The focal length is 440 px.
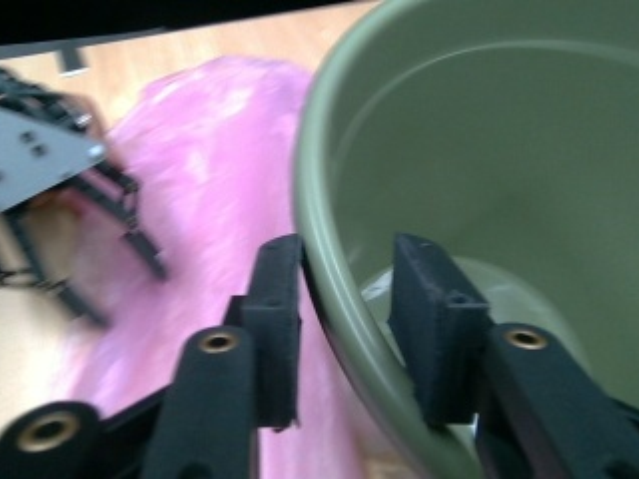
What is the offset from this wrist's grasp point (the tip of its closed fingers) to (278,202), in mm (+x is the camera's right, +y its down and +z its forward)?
(-40, -36, 236)

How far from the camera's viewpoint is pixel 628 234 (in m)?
0.207

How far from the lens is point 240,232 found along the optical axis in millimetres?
332

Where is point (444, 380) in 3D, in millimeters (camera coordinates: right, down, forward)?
(22, 24, 76)

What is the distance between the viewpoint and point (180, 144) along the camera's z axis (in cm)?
37.4

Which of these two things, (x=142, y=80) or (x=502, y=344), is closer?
(x=502, y=344)

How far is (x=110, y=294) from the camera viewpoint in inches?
11.82

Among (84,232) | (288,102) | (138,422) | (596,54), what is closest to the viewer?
(138,422)

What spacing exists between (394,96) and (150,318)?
0.709 feet

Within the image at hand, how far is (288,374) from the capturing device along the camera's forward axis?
0.238ft

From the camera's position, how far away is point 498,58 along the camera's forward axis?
187 millimetres

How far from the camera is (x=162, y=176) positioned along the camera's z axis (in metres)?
0.356

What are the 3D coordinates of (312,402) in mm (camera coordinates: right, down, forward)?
(-4, 98, 261)

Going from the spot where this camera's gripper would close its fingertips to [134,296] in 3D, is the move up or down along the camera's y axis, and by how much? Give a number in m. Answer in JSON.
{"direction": "down", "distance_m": 0.033}

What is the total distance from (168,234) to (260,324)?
0.279 m

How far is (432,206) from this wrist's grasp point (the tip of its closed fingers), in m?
0.124

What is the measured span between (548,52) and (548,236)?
9.1 centimetres

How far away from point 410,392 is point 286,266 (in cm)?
3.4

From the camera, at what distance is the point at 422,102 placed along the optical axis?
0.191 meters

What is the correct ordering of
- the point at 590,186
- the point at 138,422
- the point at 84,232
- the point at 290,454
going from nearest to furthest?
1. the point at 138,422
2. the point at 590,186
3. the point at 290,454
4. the point at 84,232

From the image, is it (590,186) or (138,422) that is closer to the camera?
(138,422)

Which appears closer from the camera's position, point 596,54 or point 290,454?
point 596,54

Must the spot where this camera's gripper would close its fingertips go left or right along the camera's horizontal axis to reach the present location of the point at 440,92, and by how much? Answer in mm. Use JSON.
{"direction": "right", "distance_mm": 46}

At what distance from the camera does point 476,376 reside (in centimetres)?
7.4

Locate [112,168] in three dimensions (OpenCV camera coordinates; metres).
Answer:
(-0.129, -0.044, 0.268)

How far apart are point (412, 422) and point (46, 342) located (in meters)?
0.281

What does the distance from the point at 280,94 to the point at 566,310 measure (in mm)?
300
